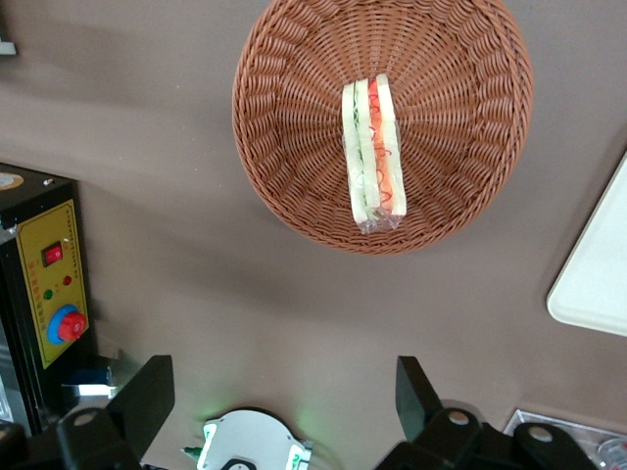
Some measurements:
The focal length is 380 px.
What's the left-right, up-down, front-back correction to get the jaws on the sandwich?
right by 6.6 cm / up by 9.6 cm / forward by 21.0 cm
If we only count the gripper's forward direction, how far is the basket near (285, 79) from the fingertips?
~28.6 cm
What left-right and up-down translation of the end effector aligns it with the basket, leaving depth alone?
left by 2.0 cm / up by 18.3 cm
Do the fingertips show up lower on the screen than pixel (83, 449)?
no
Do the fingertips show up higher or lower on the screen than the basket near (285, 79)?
lower
